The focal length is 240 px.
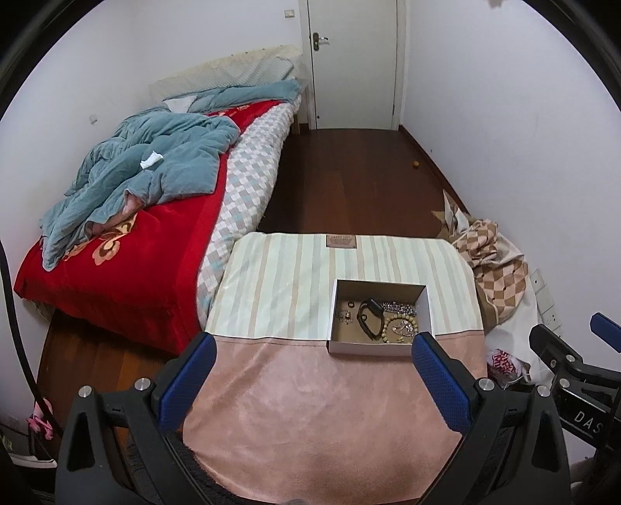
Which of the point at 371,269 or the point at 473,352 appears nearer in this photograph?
the point at 473,352

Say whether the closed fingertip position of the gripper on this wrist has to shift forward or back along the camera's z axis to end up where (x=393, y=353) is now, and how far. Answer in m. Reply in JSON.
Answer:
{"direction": "forward", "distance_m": 0.256}

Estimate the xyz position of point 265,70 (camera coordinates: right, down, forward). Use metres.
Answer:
(-0.407, -1.687, 1.548)

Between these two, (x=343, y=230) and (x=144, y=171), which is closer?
(x=144, y=171)

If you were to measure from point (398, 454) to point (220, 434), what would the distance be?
0.313 m

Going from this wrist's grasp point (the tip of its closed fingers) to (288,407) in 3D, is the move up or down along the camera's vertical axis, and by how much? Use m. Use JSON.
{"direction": "down", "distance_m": 0.215}

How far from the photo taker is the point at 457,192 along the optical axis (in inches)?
50.81

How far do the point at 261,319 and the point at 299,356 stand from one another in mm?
111

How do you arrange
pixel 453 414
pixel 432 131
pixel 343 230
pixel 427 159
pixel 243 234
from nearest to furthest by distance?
pixel 453 414, pixel 243 234, pixel 343 230, pixel 432 131, pixel 427 159

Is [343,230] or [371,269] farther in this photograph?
[343,230]

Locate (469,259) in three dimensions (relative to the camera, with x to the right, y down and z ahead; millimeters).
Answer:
(566, -15, 723)

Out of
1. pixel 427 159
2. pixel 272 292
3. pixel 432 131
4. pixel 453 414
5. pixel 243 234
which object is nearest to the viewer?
pixel 453 414

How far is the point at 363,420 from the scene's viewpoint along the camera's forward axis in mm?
336

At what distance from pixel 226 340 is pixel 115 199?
2.327ft

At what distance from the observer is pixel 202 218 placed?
595mm

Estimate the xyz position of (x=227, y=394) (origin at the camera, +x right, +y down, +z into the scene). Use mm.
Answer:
(-155, 241, 372)

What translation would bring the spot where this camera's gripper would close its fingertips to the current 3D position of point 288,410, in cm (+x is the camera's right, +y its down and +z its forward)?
(-4.1, 22.0, 22.5)

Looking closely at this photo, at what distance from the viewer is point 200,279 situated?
496mm

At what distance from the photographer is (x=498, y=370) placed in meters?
0.594

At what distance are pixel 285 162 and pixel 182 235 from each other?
140.9 cm

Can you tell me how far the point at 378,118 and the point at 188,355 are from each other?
261.0 cm

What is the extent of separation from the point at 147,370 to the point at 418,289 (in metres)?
1.096

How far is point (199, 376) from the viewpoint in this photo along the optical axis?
0.295 feet

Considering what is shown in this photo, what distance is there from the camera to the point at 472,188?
1.115m

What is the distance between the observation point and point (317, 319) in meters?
0.464

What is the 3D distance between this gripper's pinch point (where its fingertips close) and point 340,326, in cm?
33.7

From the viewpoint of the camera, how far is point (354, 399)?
362 mm
